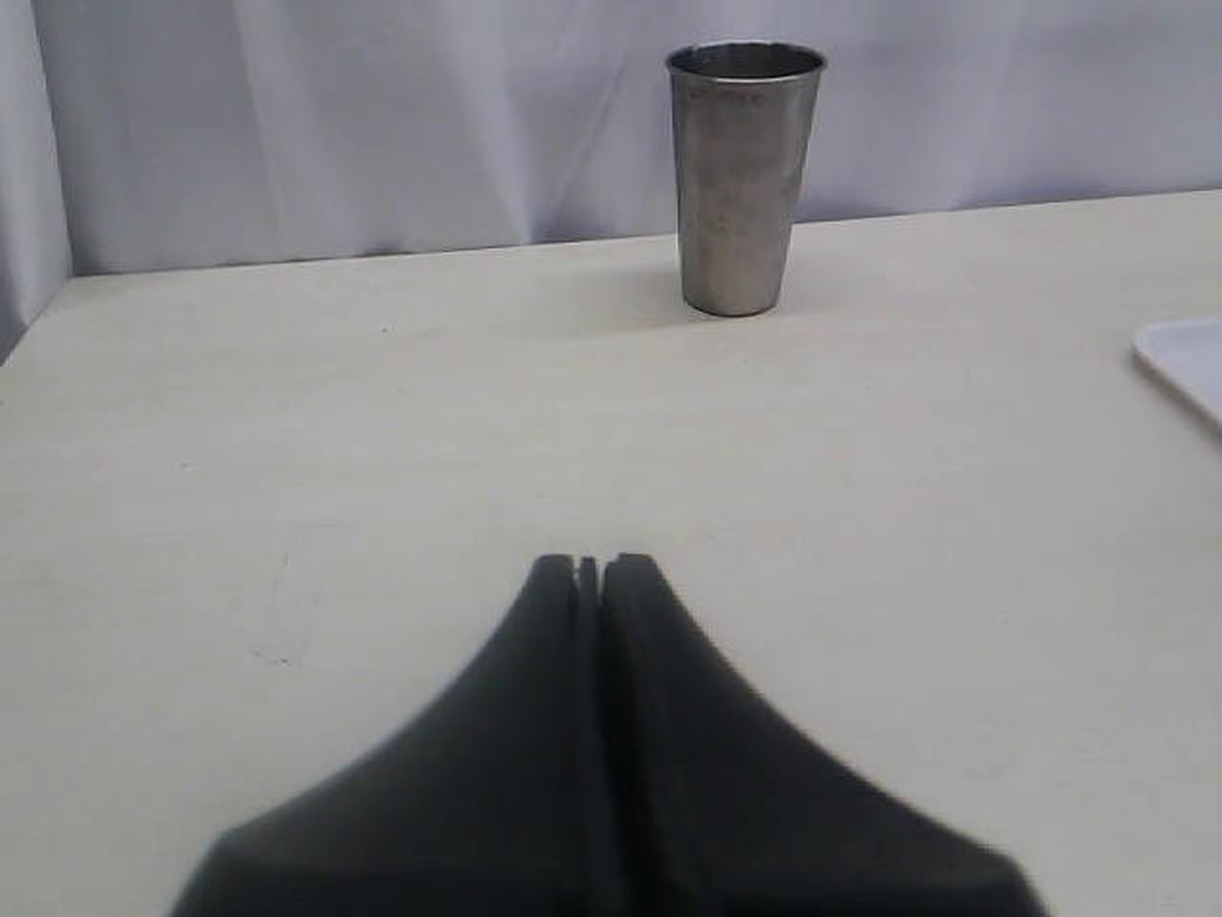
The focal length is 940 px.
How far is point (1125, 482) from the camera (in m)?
0.428
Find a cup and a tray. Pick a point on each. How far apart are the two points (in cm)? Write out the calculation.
Cup: pixel (741, 174), depth ~ 51.5 cm
Tray: pixel (1188, 360), depth ~ 51.5 cm
Difference across the image ~ 26.2 cm
Depth difference = 51.5 - 51.5 = 0.0 cm
Distance = sqrt(difference across the image**2 + depth difference**2) = sqrt(26.2**2 + 0.0**2) = 26.2 cm
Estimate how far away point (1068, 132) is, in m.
0.696
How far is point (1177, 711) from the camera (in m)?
0.323
